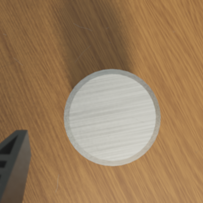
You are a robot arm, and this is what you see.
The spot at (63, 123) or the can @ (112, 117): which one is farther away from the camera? spot at (63, 123)
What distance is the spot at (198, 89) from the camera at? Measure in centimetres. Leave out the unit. 34.5
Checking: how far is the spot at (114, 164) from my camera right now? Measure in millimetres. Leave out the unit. 222
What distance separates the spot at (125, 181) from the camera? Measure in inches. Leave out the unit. 13.3
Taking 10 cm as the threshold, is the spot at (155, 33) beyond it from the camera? yes
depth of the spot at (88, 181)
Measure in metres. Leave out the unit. 0.339
